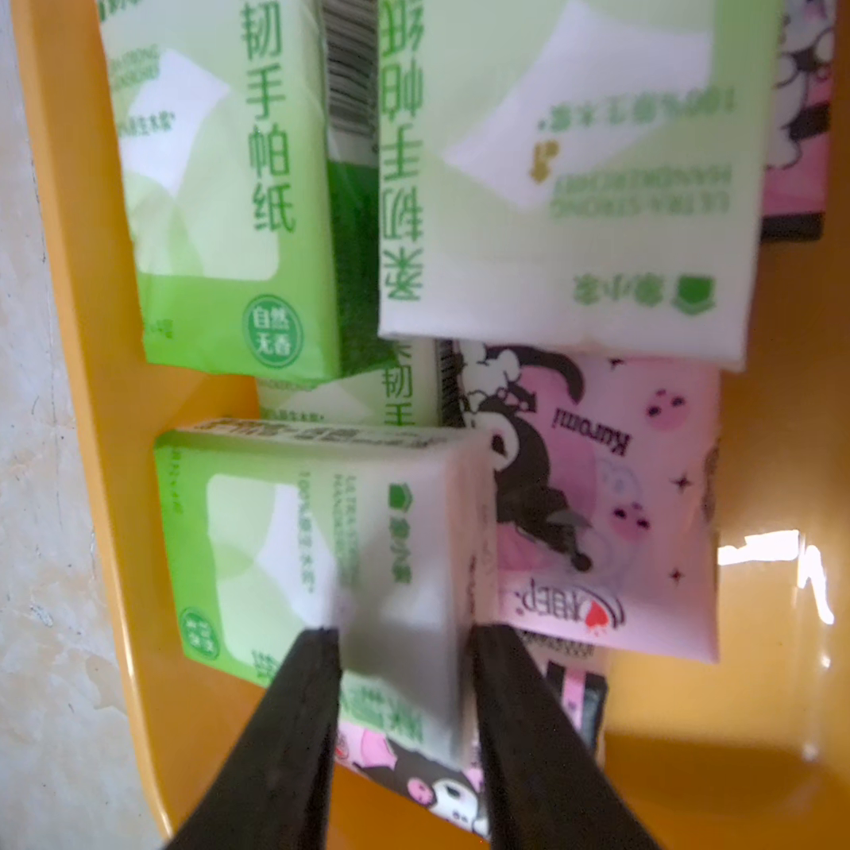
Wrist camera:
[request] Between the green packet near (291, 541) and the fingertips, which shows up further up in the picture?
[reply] the green packet near (291, 541)
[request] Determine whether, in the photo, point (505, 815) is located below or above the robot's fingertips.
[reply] below
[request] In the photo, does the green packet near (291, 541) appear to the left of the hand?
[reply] yes
